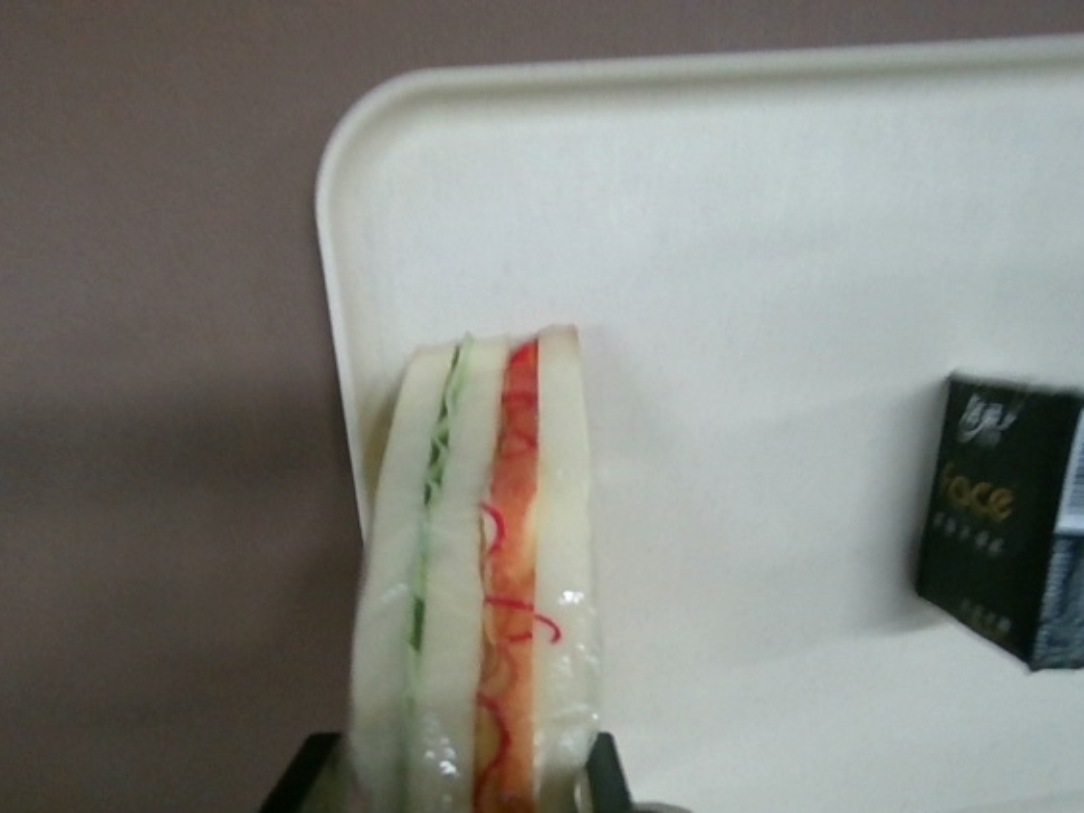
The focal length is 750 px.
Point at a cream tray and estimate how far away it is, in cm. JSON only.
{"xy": [767, 231], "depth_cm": 21.5}
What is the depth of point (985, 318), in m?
0.227
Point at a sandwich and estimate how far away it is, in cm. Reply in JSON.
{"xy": [479, 635], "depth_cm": 13.8}
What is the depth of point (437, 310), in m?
0.209
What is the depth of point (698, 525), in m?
0.230
